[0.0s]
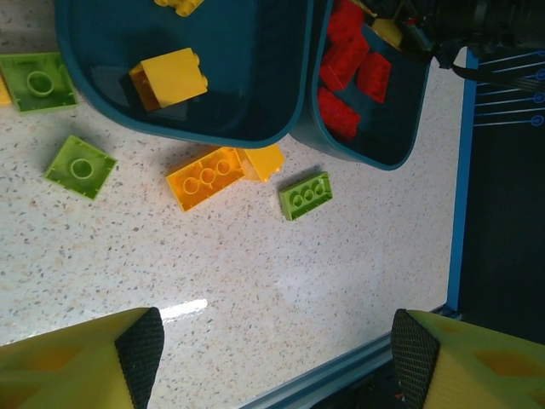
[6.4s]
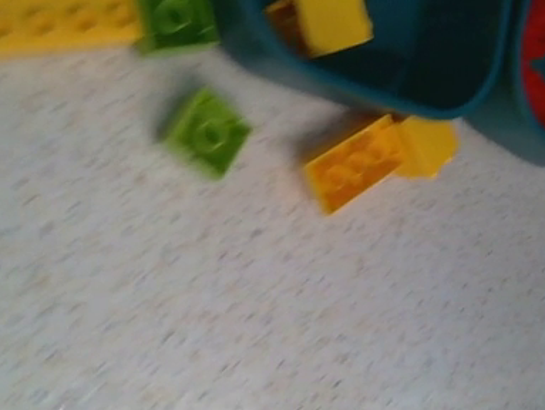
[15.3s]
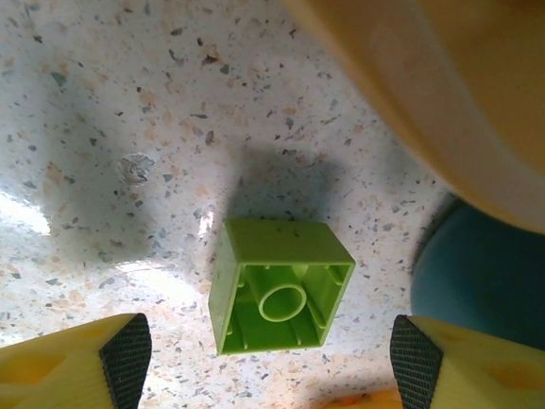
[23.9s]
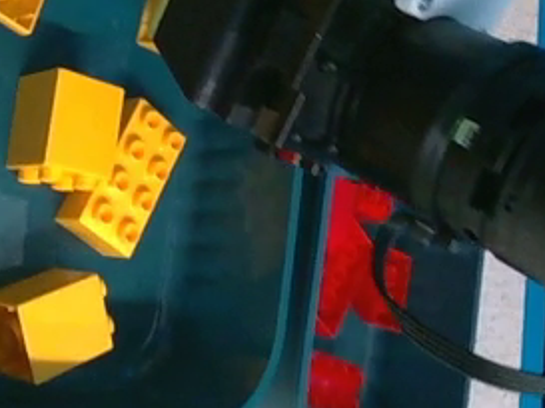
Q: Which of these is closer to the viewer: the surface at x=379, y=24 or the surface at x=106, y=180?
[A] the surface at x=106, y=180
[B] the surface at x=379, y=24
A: B
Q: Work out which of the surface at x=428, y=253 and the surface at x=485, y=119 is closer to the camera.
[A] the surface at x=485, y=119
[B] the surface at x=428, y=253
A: A
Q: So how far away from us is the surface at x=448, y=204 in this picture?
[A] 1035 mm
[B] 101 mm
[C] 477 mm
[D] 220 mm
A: D
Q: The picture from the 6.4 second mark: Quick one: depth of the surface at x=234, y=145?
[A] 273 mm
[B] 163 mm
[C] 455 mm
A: A
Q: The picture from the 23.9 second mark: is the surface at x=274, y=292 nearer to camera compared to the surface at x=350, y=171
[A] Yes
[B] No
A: B
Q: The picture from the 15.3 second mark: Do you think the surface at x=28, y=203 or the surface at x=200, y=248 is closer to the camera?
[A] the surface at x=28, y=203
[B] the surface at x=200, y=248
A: A
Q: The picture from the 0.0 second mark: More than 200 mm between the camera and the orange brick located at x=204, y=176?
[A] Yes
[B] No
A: A
